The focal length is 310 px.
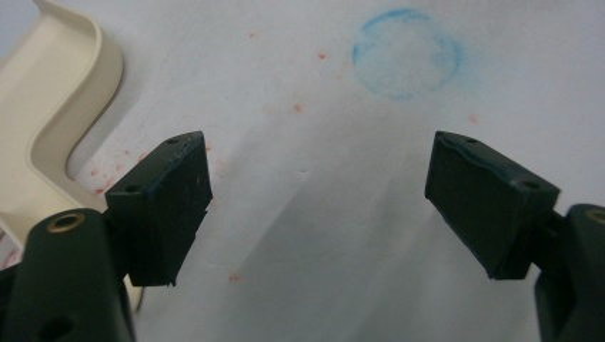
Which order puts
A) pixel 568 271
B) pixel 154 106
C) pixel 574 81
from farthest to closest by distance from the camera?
pixel 154 106, pixel 574 81, pixel 568 271

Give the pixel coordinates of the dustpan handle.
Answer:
(49, 107)

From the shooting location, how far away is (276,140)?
13.5cm

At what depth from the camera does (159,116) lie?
0.15 m

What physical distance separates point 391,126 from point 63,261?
112 millimetres

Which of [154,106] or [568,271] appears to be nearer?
[568,271]

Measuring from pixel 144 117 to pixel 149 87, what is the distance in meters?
0.02

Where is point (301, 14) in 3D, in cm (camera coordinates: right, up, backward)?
(0.0, 8.0, -15.8)

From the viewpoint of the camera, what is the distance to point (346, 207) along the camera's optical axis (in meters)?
0.12

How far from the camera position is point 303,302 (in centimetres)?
11.0

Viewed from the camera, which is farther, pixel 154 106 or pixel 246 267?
pixel 154 106

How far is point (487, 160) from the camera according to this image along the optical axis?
0.262 feet

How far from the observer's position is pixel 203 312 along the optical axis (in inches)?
4.56

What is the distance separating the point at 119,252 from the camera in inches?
2.77

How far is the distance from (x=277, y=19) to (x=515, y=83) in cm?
11.4

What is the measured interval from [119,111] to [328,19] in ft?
0.39

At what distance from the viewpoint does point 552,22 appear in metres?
0.13

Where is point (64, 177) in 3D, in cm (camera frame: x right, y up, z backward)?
(-11.3, -0.3, -14.7)
